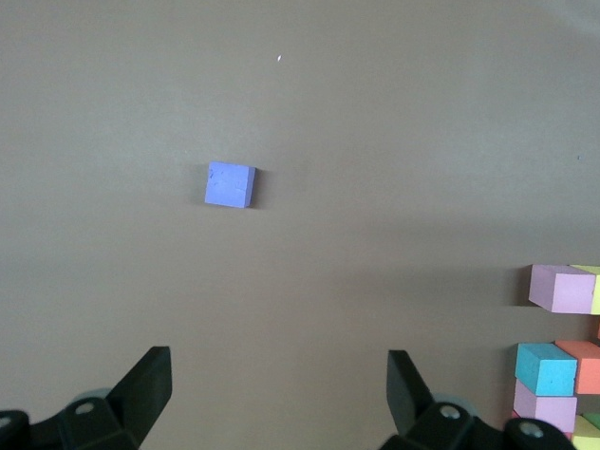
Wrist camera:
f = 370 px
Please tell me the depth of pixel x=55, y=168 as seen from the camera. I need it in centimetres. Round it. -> 60 cm.
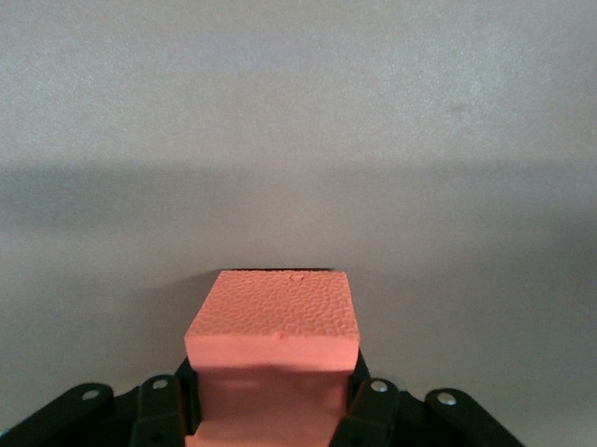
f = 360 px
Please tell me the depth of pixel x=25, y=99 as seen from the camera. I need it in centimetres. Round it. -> 16 cm.
